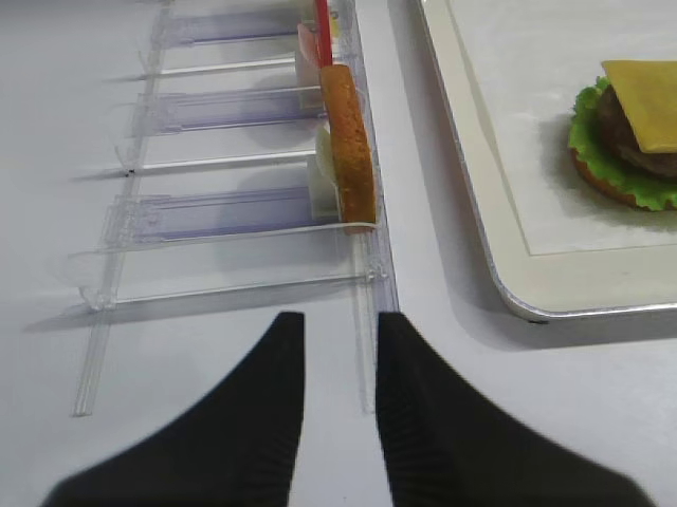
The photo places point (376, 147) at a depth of 38.4 cm.
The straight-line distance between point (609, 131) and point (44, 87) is 44.1 cm.
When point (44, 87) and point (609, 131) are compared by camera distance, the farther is point (44, 87).
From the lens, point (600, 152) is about 33.5 cm away.
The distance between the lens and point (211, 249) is 34.0 cm.
